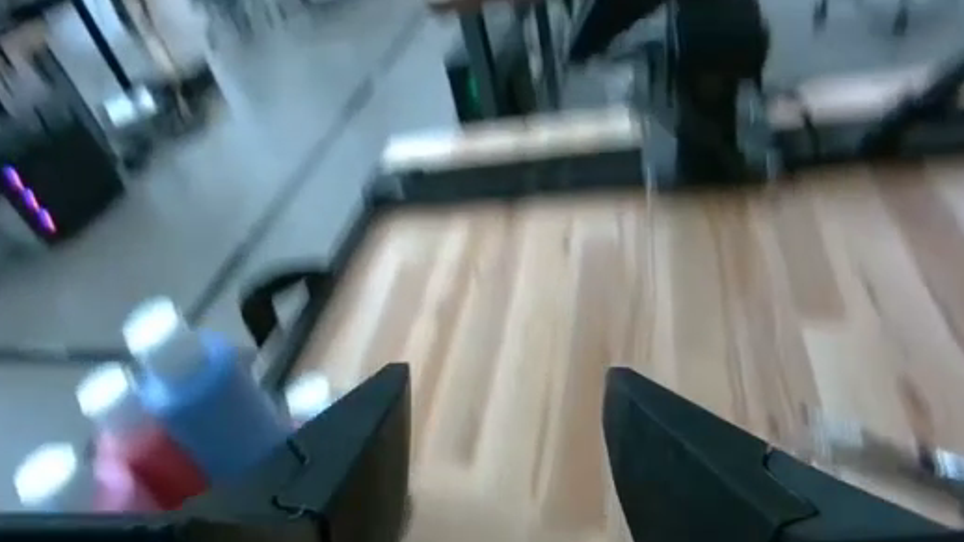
Looking at the wrist camera feed, what's the up/down separation between the tall blue bottle at pixel <213, 406> and the gripper's pointing line?
Answer: Down by 9.1 cm
What distance is the tall blue bottle at pixel <213, 406> from the camera at?
Answer: 28.7 cm
fingertips—the pink bottle at pixel <67, 483> distance?
Answer: 24.9 cm
